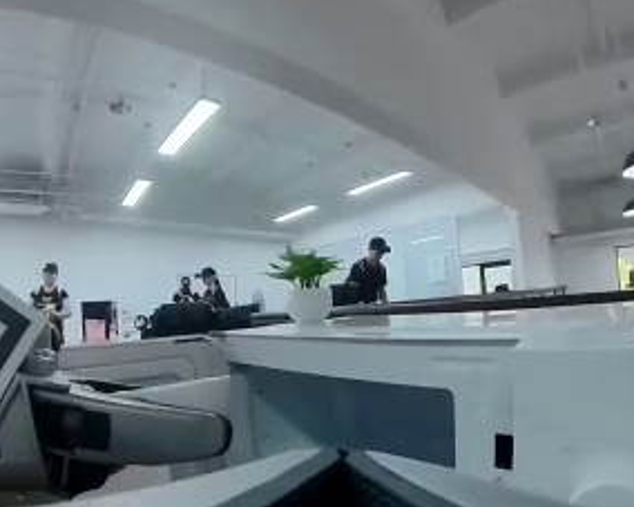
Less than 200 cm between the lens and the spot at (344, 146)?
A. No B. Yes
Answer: A
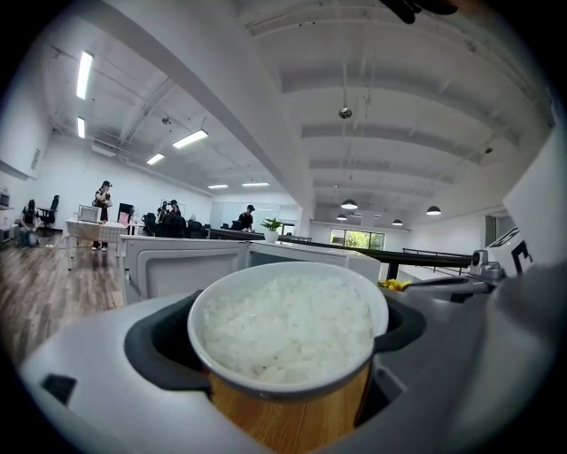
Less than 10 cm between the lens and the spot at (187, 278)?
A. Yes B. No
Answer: B
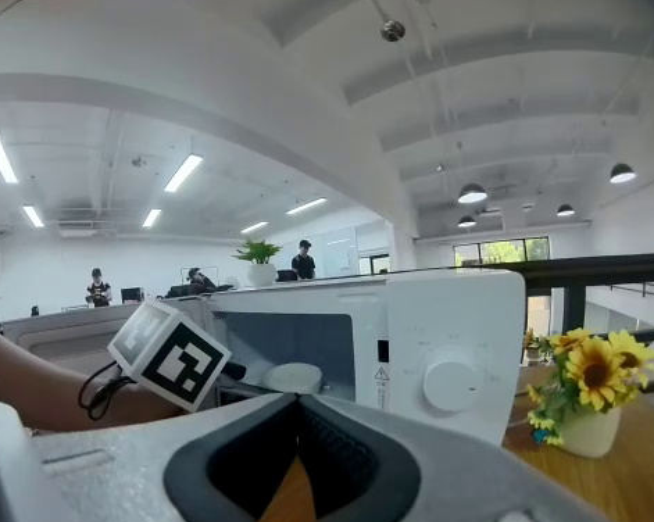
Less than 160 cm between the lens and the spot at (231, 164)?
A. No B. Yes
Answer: A
